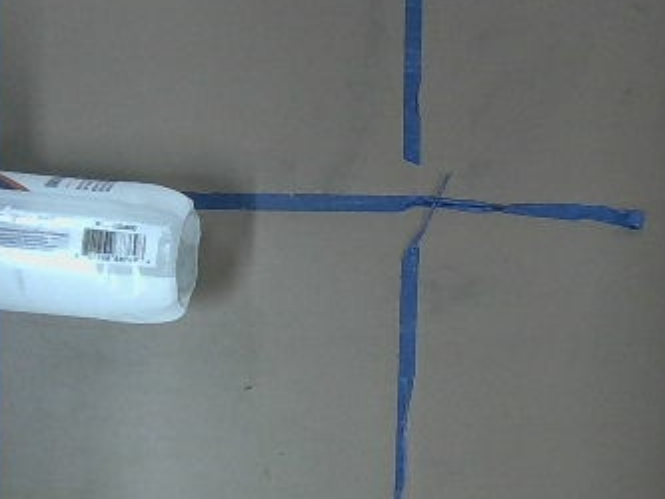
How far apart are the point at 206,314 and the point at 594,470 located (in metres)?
0.25

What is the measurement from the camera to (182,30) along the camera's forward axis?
0.55 m

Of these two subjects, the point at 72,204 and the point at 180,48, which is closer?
the point at 72,204

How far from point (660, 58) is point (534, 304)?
0.16m

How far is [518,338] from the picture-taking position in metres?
0.54

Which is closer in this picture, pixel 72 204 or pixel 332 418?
pixel 72 204

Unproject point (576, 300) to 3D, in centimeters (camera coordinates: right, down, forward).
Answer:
(14.4, 3.0, 53.9)

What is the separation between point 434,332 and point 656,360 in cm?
13.3

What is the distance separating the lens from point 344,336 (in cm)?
54.8

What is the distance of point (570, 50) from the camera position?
0.53m

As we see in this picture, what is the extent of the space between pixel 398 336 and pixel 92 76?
23.3 centimetres

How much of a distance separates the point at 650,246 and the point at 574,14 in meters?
0.14

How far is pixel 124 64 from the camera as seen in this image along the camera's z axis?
55.0 cm

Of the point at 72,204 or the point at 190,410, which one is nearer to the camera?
the point at 72,204

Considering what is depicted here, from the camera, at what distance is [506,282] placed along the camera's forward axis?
54.1cm

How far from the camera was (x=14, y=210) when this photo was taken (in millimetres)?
486

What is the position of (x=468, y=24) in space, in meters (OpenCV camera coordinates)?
(0.079, -0.130, 0.536)

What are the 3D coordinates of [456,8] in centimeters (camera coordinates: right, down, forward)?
(7.2, -13.9, 53.6)

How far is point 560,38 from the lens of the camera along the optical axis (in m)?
0.53

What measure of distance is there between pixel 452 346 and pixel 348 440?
8.4 cm

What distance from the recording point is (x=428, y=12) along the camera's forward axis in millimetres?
537
